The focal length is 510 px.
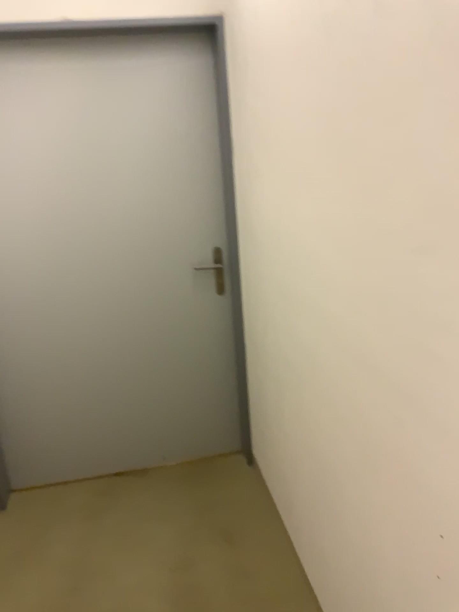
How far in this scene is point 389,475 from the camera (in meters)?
1.05

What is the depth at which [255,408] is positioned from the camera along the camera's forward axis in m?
2.34

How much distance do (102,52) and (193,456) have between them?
1907 mm

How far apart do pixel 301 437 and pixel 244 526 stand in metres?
0.70

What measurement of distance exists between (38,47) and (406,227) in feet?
5.83

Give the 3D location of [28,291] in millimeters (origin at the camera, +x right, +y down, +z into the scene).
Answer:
(-881, -34, 2264)

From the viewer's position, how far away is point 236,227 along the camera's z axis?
86.7 inches

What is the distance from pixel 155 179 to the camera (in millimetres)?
2248

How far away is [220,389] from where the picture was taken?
101 inches

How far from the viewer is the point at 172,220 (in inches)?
91.0

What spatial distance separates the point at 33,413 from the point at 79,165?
1.16m

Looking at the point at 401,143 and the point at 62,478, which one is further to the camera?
the point at 62,478

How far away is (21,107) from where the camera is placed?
207 cm

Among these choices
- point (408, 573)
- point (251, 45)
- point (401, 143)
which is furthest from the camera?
point (251, 45)

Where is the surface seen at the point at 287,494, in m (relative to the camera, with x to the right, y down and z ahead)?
(0.22, 0.74, 1.94)

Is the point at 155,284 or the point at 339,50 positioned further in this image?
the point at 155,284

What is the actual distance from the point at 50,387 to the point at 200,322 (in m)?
0.76

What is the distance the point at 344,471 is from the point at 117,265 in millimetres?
1405

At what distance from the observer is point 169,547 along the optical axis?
6.74 ft

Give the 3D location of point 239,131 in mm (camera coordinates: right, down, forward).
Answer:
(41, -654, 2002)

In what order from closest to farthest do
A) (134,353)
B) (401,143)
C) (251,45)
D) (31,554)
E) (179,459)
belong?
(401,143) → (251,45) → (31,554) → (134,353) → (179,459)

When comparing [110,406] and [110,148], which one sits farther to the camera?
[110,406]

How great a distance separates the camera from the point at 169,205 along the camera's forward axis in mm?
2291
